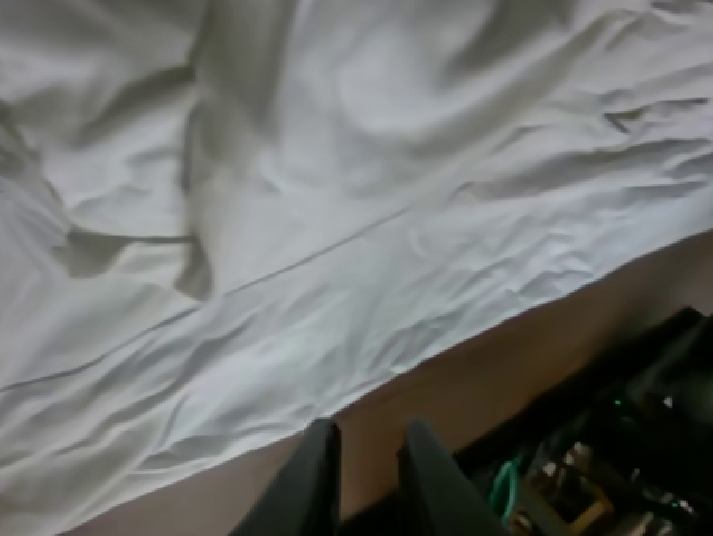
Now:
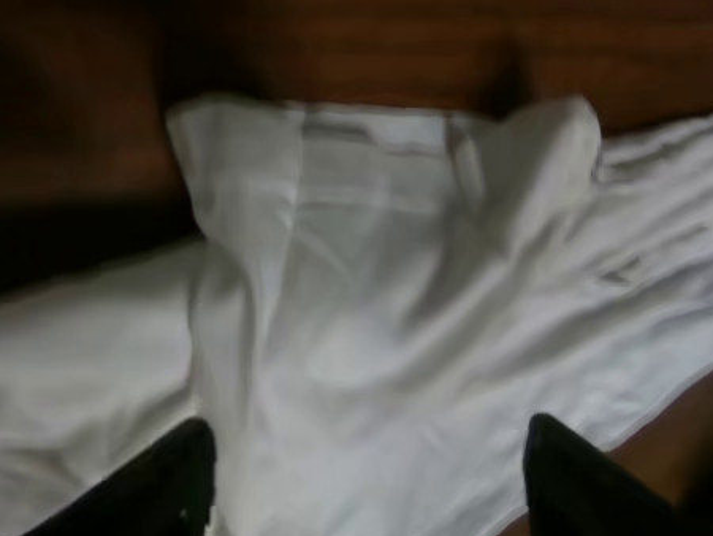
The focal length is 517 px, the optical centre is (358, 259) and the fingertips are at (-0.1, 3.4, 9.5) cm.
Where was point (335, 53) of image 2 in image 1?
out of view
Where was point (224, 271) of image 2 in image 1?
out of view
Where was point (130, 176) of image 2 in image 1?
out of view
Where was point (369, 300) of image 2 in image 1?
[417, 27]
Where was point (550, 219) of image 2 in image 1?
[604, 14]
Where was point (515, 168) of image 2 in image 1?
out of view
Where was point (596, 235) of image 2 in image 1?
[626, 61]
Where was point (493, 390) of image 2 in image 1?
[480, 206]
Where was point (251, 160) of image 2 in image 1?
out of view
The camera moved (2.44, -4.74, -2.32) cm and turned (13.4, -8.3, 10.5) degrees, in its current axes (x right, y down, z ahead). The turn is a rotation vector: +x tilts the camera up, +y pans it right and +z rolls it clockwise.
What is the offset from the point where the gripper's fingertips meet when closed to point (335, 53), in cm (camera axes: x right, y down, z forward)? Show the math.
Same point in image 1: out of view, so can't triangulate
Depth by eye ≈ 17.4 cm
Right of the camera = (x − centre x) × depth / focal length = (335 − 358) × 17.4 / 517 = -0.8 cm
Down from the camera = (y − centre y) × depth / focal length = (53 − 259) × 17.4 / 517 = -6.9 cm
From the fingertips = (right, down, depth) − fingertips = (-0.8, -6.9, 17.4) − (-0.1, 3.4, 9.5) = (-0.7, -10.3, 7.9) cm
Between the fingers? no
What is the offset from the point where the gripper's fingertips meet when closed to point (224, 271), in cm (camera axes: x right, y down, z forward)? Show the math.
Same point in image 1: out of view, so can't triangulate
Depth by eye ≈ 14.9 cm
Right of the camera = (x − centre x) × depth / focal length = (224 − 358) × 14.9 / 517 = -3.9 cm
Down from the camera = (y − centre y) × depth / focal length = (271 − 259) × 14.9 / 517 = 0.3 cm
From the fingertips = (right, down, depth) − fingertips = (-3.9, 0.3, 14.9) − (-0.1, 3.4, 9.5) = (-3.8, -3.1, 5.4) cm
Between the fingers? no
